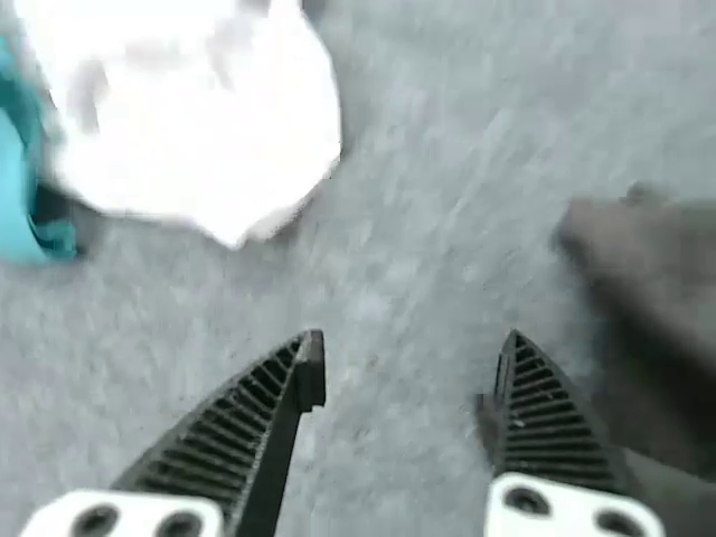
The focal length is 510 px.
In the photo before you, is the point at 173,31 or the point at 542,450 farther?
the point at 173,31

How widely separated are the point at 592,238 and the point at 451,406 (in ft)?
0.280

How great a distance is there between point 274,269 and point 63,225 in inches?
3.55

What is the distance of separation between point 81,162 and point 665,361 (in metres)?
0.244

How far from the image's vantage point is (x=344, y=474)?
19.6 centimetres

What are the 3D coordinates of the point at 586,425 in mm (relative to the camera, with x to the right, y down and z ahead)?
(41, 28, 88)

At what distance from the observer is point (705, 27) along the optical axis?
0.207 metres

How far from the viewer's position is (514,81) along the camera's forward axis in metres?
0.212

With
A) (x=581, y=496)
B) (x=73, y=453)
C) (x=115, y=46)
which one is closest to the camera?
(x=581, y=496)

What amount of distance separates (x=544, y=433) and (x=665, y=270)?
0.463ft

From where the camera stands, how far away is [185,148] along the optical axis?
0.637ft

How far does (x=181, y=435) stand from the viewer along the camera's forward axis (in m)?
0.090

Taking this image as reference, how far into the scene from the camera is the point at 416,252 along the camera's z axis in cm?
20.5

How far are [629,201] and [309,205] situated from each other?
12.7 centimetres

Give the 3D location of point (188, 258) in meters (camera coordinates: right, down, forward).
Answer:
(-0.067, -0.002, 0.215)

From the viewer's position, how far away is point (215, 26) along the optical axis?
21.6 centimetres

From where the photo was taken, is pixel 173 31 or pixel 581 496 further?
pixel 173 31

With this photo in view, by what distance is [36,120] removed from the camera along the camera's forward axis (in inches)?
8.39

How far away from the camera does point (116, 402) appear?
8.24 inches

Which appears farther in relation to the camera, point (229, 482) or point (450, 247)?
point (450, 247)

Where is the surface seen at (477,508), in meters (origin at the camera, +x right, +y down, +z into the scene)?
(0.049, 0.091, 0.190)

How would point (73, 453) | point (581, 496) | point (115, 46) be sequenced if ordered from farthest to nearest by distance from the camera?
point (73, 453)
point (115, 46)
point (581, 496)

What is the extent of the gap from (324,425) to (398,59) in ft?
0.508
